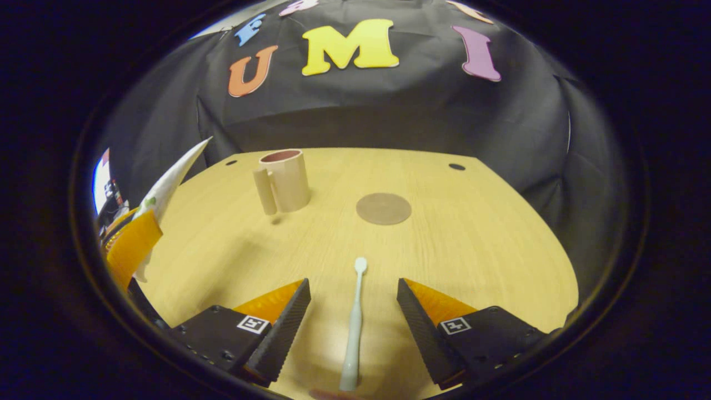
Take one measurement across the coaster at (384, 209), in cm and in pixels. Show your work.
Physical size: about 9.6 cm
Edge pixels: (356, 208), (411, 208)
Size in the image = 411 - 356 = 55 px
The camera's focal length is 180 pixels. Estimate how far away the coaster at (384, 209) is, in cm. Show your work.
Depth = focal length * physical size / size in the image = 180 * 9.6 / 55 = 31.4 cm
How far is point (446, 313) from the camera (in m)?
0.084
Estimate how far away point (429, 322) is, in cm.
7.8
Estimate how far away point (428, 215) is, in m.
0.284
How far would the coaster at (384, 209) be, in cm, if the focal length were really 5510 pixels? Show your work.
Depth = focal length * physical size / size in the image = 5510 * 9.6 / 55 = 961.7 cm
